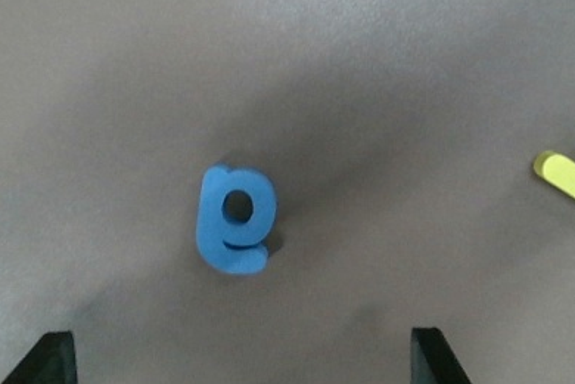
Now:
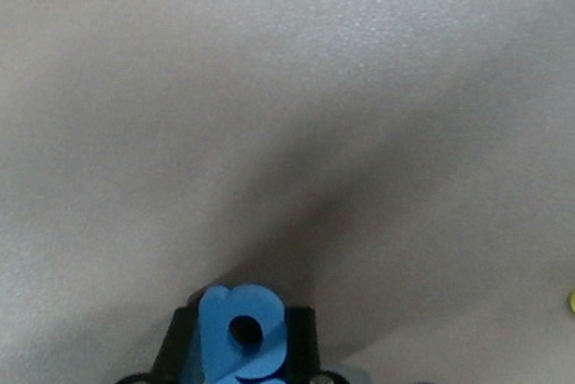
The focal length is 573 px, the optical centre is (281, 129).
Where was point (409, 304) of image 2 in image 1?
[394, 173]
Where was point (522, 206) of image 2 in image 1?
[489, 82]
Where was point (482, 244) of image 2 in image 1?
[456, 118]
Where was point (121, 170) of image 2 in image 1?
[142, 66]
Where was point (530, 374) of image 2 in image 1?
[500, 230]
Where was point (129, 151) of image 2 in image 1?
[148, 49]
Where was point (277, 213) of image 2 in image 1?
[279, 97]
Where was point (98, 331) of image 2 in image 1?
[127, 209]
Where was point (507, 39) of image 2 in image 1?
out of view
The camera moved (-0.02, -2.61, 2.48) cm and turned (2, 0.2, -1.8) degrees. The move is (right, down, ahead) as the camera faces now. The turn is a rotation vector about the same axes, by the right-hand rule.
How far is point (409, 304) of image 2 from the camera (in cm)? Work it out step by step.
In image 1: (394, 173)
Lens distortion: small
With the camera's turn undone = (394, 173) rotated by (-2, -0.2, 1.8) degrees = (391, 197)
Shift in y = 197 − 304 = -107 px
Pixels from centre = 197 − 129 = 68 px
Depth = (focal length × move down − pixels from centre × move ahead) ÷ shift = (573 × (-2.61) − 68 × 2.48) ÷ (-107) = (-1495.53 − 168.64) ÷ (-107) = -1664.17 ÷ (-107) = 15.6 cm
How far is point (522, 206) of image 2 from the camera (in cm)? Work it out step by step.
In image 1: (489, 82)
Lens distortion: small
With the camera's turn undone = (489, 82) rotated by (-2, -0.2, 1.8) degrees = (487, 109)
Shift in y = 109 − 206 = -97 px
Pixels from centre = 109 − 129 = -20 px
Depth = (focal length × move down − pixels from centre × move ahead) ÷ shift = (573 × (-2.61) − (-20) × 2.48) ÷ (-97) = (-1495.53 − (-49.6)) ÷ (-97) = -1445.93 ÷ (-97) = 14.9 cm
